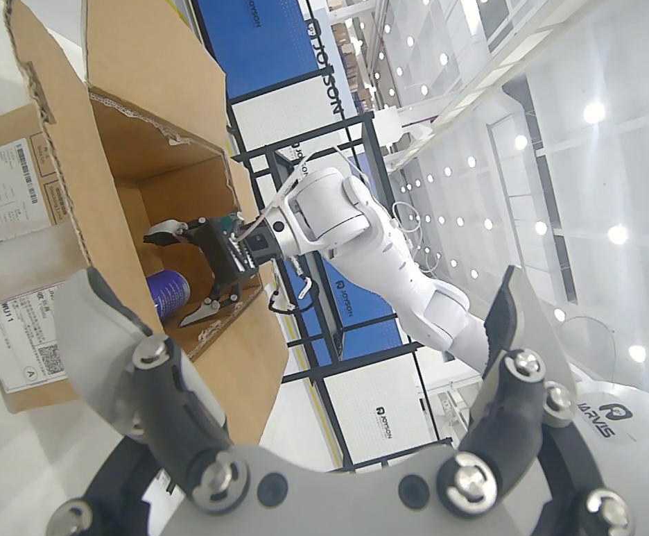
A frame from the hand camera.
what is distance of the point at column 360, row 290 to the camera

Depth: 3.430 metres.

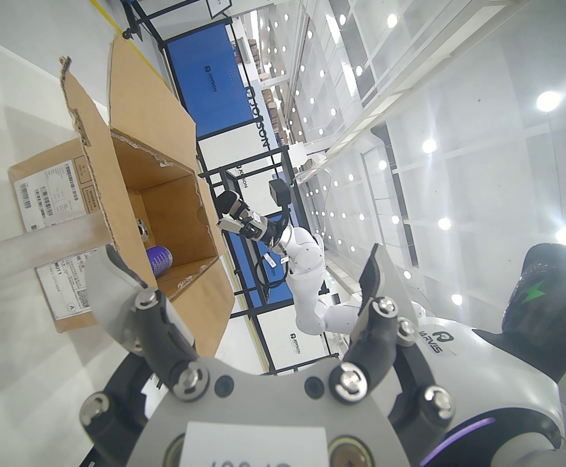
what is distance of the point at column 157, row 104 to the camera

Depth: 0.348 metres.

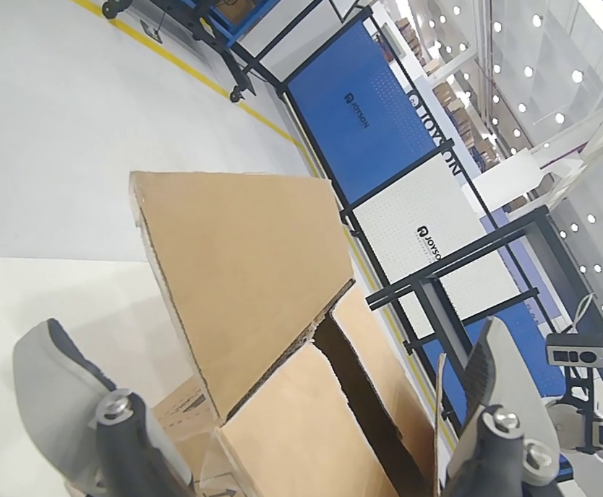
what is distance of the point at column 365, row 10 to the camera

Depth: 3.500 metres.

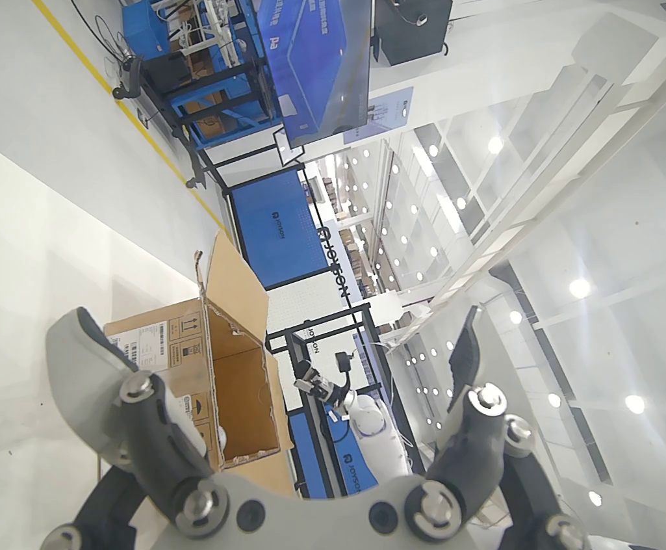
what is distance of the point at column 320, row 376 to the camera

Depth: 0.849 metres.

